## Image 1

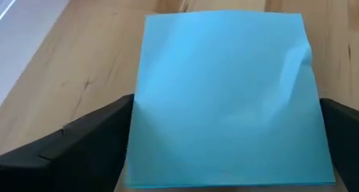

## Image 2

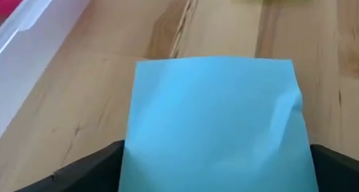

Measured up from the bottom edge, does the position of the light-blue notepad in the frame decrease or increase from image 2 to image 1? increase
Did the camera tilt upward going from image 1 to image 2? yes
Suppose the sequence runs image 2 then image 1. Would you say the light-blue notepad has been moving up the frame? yes
